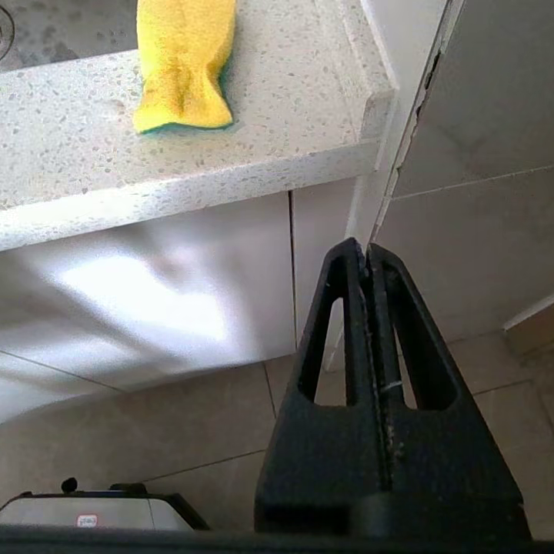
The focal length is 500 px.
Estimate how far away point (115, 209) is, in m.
0.31
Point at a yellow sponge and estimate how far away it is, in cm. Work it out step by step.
Pixel: (185, 28)
Endpoints: (140, 64), (222, 67)
Span in pixels = √((222 − 140)² + (67 − 64)²) = 82 px
Real span ≈ 5.0 cm
Distance = focal length × real span ÷ span in pixels = 500 × 5.0 ÷ 82 = 30.5 cm
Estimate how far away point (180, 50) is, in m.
0.30
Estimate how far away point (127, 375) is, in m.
0.95
